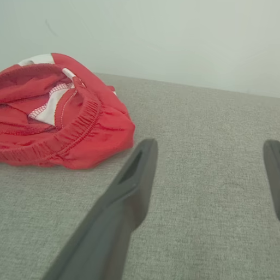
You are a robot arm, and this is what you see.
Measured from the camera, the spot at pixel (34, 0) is 600 millimetres away.
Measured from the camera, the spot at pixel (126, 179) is 90 millimetres away.
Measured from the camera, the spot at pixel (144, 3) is 551 millimetres away.
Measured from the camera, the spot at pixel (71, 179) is 256 millimetres away.
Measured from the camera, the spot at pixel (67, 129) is 245 millimetres away.
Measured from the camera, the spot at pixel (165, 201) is 230 millimetres away.
